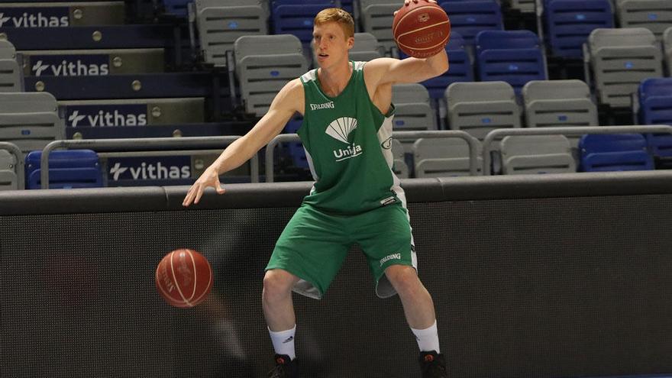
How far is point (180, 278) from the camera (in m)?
10.484
